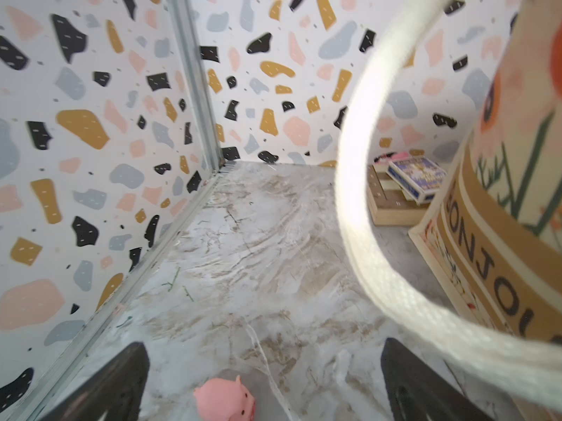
- depth at pixel 438,315: 3 inches
- pixel 105,98 → pixel 122,196 length: 5 inches
- foreground pick, pixel 429,378 vs pixel 173,228: pixel 429,378
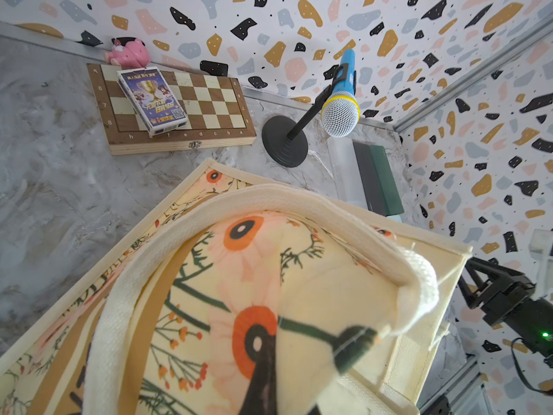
- depth at pixel 386,76: 24 inches
- pixel 447,64 → pixel 259,36 length: 20 inches
- foreground pick, pixel 528,397 vs pixel 259,36: pixel 259,36
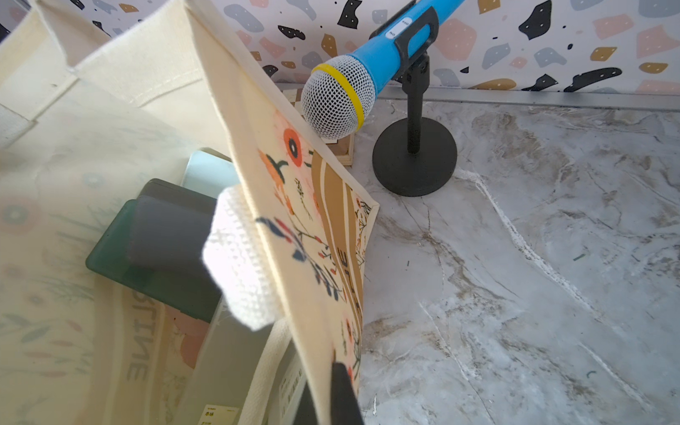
- depth at pixel 107,231: 8 inches
- pixel 107,231 → pixel 416,170 length: 13 inches
- foreground pick, pixel 62,133 vs pixel 627,134: pixel 62,133
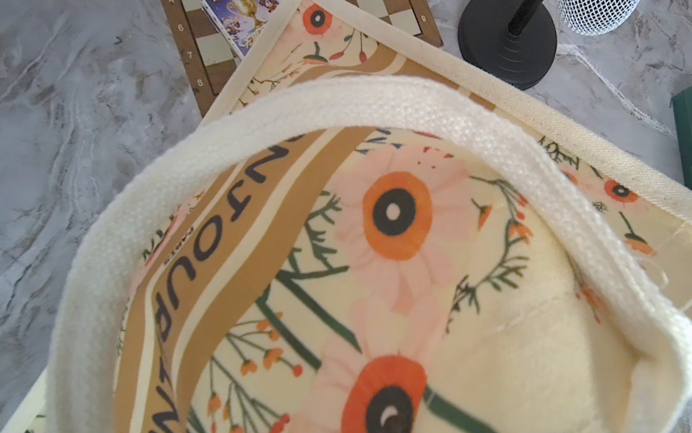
- depth at pixel 157,137: 15 inches
- pixel 61,29 → pixel 662,66 length: 25 inches
